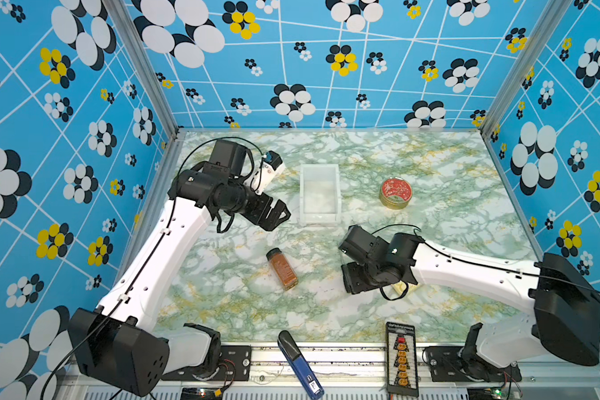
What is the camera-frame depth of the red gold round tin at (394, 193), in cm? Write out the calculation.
Edges: (383, 181), (406, 205)
Real size ≈ 9.9 cm
Size in the image = √((406 − 383)² + (205 − 181)²) = 33 px
Focal length ≈ 330 px
Depth = focal length × real size / size in the image = 330 × 9.9 / 33 = 99.0 cm
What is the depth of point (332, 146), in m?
1.185
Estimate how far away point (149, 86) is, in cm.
107.6
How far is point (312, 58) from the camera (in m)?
1.038
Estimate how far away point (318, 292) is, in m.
0.859
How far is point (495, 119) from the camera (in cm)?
118.8
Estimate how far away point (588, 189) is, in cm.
81.4
